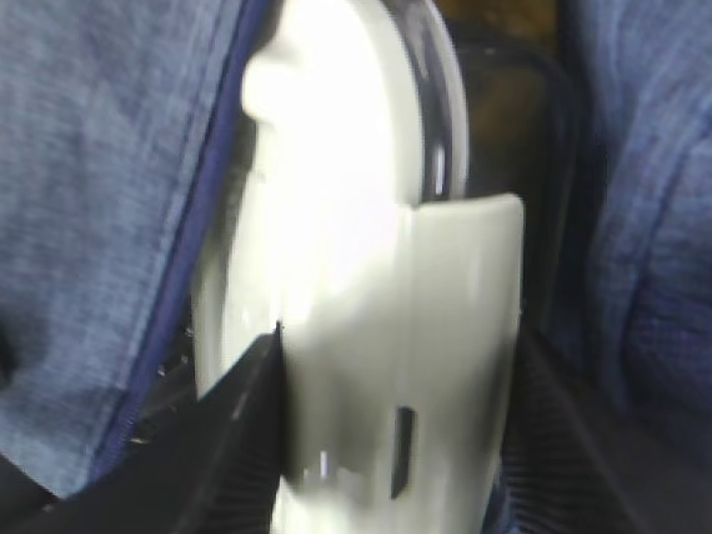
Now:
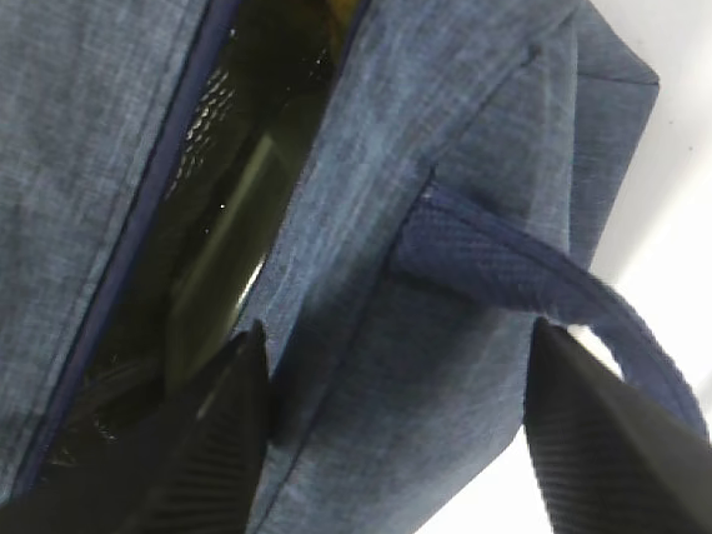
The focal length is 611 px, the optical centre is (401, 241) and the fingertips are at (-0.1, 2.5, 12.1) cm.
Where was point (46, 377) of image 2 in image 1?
[127, 346]
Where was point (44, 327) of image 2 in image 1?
[121, 286]
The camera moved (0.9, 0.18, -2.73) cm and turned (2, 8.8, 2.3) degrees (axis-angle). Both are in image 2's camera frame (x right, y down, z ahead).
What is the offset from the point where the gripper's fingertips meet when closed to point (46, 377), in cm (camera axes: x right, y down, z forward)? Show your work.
In image 1: (127, 346)
Lens distortion: small
Without the rotation = (127, 346) rotated by (-2, -8.8, -2.3) degrees = (8, 392)
Shift in x = 8 - 46 = -38 px
Pixels from centre = 8 - 401 = -393 px
Depth = (focal length * move right - pixels from centre * move ahead) / shift = (611 * 0.9 - (-393) * (-2.73)) / (-38) = (549.9 - 1072.89) / (-38) = -522.99 / (-38) = 13.8 cm
Right of the camera = (x - centre x) * depth / focal length = (46 - 401) * 13.8 / 611 = -8.0 cm
Down from the camera = (y - centre y) * depth / focal length = (377 - 241) * 13.8 / 611 = 3.1 cm
From the fingertips = (right, down, depth) - fingertips = (-8.0, 3.1, 13.8) - (-0.1, 2.5, 12.1) = (-7.9, 0.6, 1.7) cm
Would closing now pinch that exact spot? no
